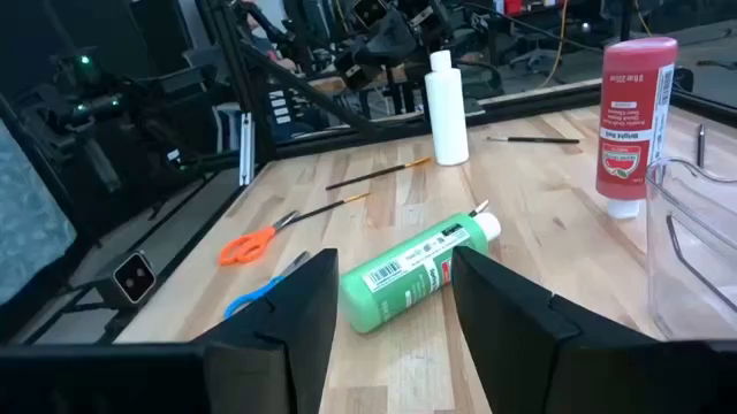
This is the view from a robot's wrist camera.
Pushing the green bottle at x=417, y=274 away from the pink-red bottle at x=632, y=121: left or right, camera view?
Left.
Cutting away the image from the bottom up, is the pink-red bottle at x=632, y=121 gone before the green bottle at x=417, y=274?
No.
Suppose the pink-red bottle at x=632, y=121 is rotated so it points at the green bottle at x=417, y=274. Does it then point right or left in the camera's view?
Left.
